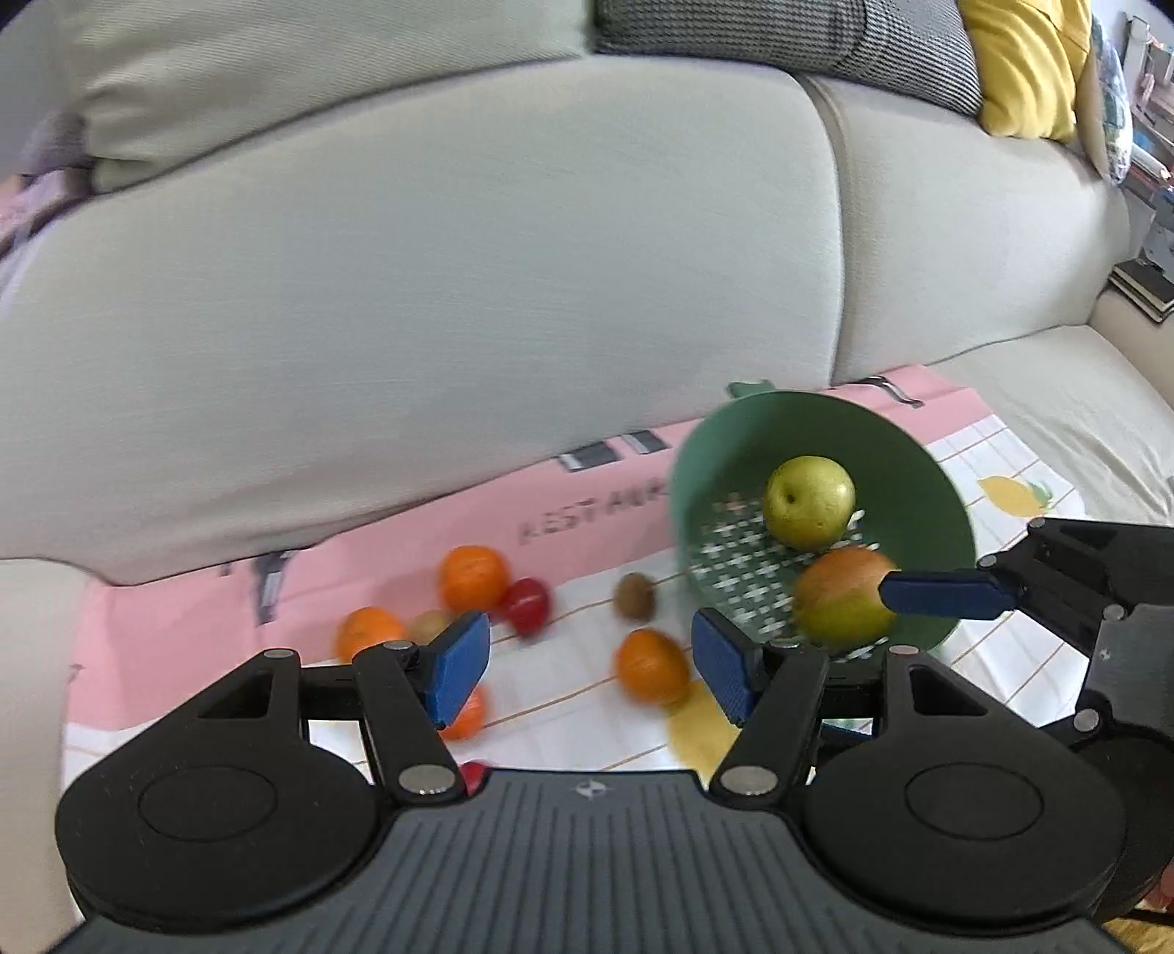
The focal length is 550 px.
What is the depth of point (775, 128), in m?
0.374
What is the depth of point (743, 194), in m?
0.384
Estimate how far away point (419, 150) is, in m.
0.302
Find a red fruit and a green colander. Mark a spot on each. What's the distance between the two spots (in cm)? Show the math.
Red fruit: at (527, 601), depth ≈ 32.1 cm
Green colander: at (910, 514), depth ≈ 33.8 cm
Offset across the image ≈ 26.6 cm
Depth offset = 33.8 − 32.1 = 1.7 cm
Total distance = √(offset across the image² + depth offset²) = √(26.6² + 1.7²) = 26.7 cm
